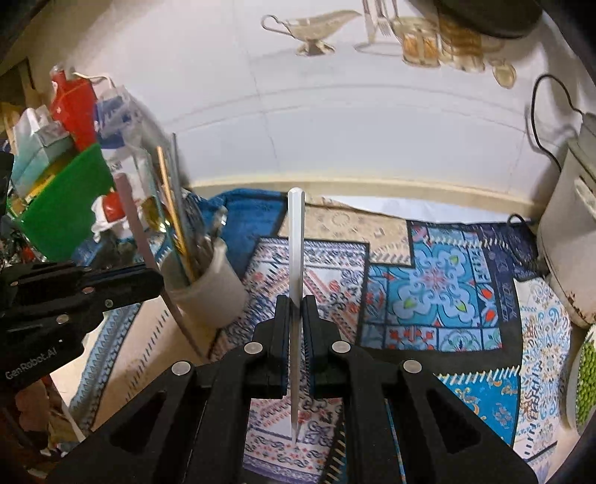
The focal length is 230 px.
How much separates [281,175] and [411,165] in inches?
9.17

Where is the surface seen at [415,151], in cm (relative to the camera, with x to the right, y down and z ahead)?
(19.6, -14.9, 30.2)

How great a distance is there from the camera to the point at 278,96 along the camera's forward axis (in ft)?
0.98

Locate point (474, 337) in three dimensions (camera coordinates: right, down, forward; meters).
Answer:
(0.221, 0.111, 0.195)

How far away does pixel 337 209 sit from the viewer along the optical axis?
0.39 meters

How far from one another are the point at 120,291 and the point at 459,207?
45.5 cm

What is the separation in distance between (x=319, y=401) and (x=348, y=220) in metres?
0.27

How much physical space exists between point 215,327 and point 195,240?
0.383ft

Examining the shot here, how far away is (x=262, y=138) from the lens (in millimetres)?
365

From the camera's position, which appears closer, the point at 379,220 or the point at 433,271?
the point at 433,271

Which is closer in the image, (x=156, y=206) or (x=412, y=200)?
(x=156, y=206)

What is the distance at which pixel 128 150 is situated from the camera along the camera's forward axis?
0.966ft

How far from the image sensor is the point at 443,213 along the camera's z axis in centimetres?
32.4

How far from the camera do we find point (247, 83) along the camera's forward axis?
289 mm

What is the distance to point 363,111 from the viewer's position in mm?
283

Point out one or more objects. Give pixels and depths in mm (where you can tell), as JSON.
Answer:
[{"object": "patterned cloth", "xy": [428, 282], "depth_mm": 261}, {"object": "white chopstick", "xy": [296, 238]}, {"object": "packets", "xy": [73, 111]}, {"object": "rice cooker", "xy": [565, 238]}]

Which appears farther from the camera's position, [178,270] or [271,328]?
[178,270]

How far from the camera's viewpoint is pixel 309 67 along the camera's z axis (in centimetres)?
25.1
